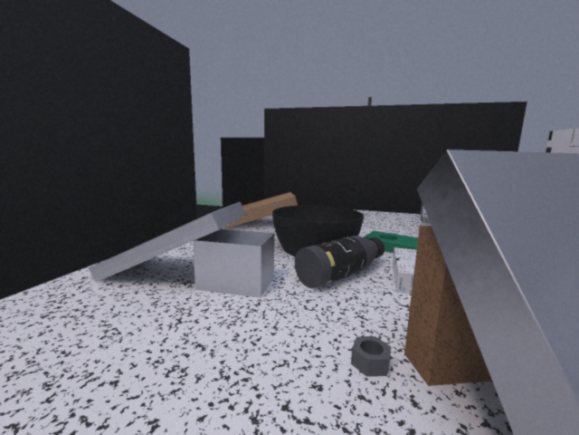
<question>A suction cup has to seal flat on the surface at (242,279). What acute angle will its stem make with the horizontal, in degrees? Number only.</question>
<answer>0</answer>
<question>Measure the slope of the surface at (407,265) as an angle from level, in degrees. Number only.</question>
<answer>0</answer>
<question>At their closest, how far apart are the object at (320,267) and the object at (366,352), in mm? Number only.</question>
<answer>95</answer>
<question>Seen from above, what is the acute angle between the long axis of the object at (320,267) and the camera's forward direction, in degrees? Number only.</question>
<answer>51</answer>
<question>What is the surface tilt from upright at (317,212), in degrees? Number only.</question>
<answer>8</answer>
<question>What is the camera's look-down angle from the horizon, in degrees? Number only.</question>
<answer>12</answer>
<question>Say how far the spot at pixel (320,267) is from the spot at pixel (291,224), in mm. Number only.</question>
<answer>108</answer>
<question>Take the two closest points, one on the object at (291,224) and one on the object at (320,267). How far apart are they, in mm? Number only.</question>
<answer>8</answer>
